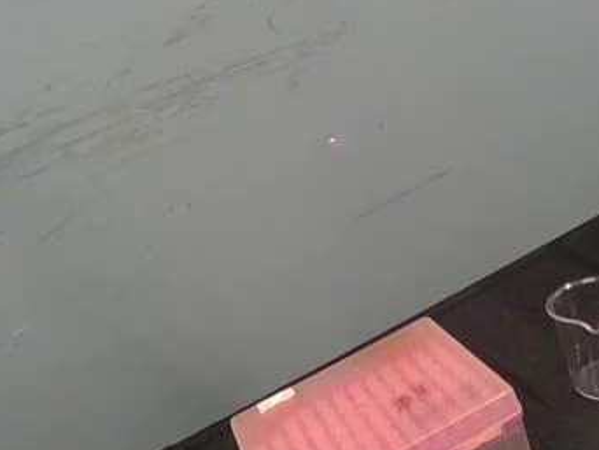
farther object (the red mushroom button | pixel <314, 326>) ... not in frame
